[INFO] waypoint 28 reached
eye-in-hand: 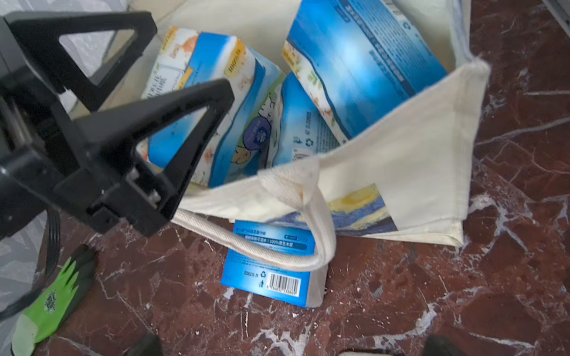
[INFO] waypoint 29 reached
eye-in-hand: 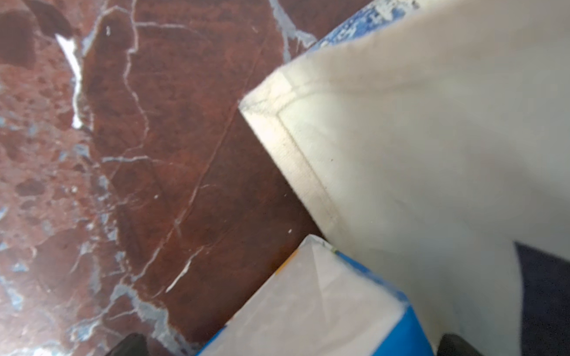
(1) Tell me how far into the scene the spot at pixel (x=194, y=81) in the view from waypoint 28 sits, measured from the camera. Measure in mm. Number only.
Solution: 266
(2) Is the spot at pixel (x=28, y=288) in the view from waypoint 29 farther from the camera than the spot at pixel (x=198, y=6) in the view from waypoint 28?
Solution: no
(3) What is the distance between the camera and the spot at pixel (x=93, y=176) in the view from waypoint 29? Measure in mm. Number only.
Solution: 101
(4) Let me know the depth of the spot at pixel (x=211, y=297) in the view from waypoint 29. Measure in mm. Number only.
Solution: 121
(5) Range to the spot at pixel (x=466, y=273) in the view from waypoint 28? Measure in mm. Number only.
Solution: 353
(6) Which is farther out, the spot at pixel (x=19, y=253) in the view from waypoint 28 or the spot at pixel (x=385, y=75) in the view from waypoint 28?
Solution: spot at pixel (x=19, y=253) in the view from waypoint 28
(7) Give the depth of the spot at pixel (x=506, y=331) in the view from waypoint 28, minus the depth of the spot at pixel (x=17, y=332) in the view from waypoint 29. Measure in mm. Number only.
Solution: 223
